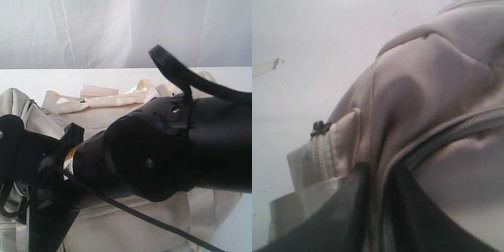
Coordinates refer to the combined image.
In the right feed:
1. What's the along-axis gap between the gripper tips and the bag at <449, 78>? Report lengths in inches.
1.3 in
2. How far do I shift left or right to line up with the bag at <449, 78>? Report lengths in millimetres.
right 37 mm
